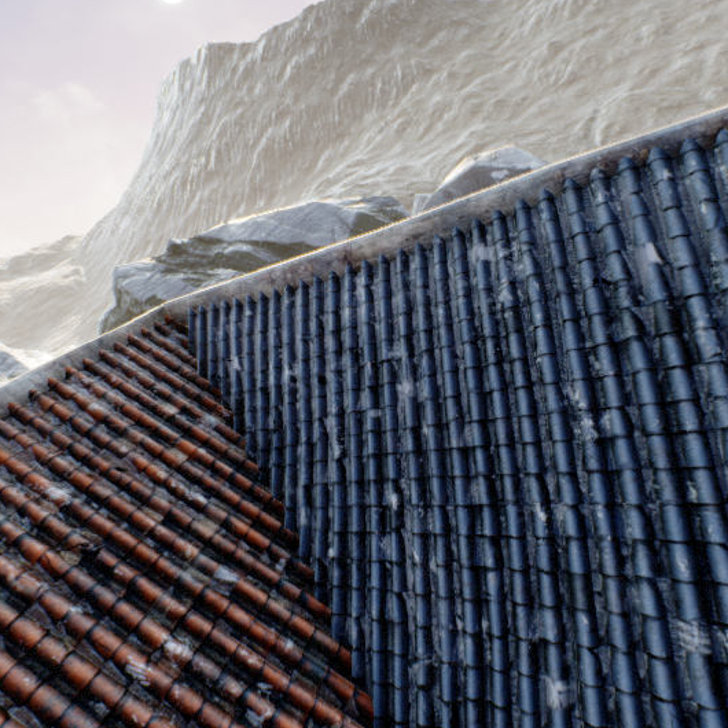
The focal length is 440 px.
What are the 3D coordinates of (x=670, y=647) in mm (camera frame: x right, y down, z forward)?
(1723, 1576, 2508)

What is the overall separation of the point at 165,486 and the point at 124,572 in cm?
75

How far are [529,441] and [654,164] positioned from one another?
6.79 feet

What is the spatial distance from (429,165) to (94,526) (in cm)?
5130

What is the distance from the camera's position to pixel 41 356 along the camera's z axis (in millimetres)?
17167

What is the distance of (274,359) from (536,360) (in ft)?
8.37

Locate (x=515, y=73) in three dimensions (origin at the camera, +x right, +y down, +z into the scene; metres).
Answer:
(21.64, -41.45, 59.18)

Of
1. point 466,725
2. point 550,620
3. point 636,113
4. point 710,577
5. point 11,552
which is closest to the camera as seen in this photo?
point 710,577

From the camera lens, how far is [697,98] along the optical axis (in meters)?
35.0

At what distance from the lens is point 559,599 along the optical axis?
284 cm

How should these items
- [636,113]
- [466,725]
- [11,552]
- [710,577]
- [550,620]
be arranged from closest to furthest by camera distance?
1. [710,577]
2. [550,620]
3. [466,725]
4. [11,552]
5. [636,113]

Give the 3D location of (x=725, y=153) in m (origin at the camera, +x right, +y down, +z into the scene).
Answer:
(2.30, -1.34, 2.63)

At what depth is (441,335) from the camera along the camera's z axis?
353cm

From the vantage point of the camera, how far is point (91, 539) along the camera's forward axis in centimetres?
356

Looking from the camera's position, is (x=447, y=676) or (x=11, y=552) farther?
(x=11, y=552)

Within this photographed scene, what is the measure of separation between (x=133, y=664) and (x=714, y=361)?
4.11 meters

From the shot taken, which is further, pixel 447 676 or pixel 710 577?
pixel 447 676

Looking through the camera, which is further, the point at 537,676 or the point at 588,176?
the point at 588,176

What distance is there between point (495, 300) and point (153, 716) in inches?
140

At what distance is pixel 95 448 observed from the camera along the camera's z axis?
4084mm

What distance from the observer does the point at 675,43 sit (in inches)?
1732

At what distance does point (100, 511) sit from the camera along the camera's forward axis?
12.2 ft

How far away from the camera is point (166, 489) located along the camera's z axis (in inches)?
158
